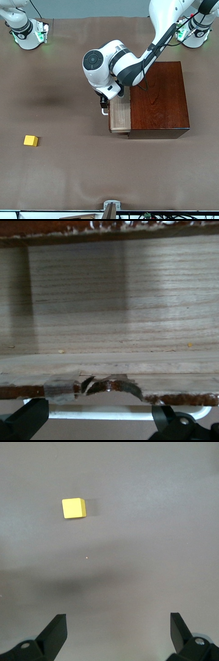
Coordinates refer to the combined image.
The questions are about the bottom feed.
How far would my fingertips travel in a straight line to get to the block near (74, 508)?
Approx. 15.0 inches
